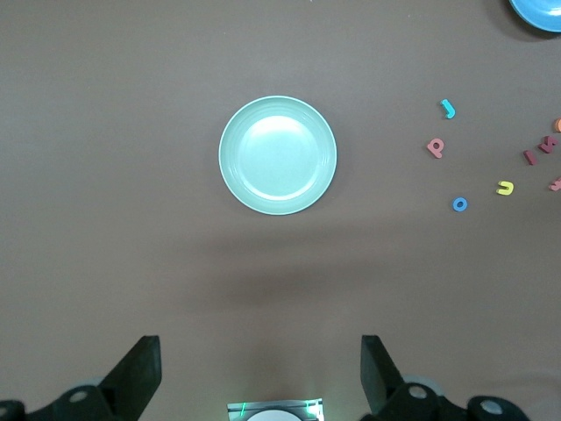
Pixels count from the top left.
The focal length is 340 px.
Please work out how wide the green plate is. I need it in inches. 7.7
Estimate the camera's range to the green plate. I need it in inches. 23.0
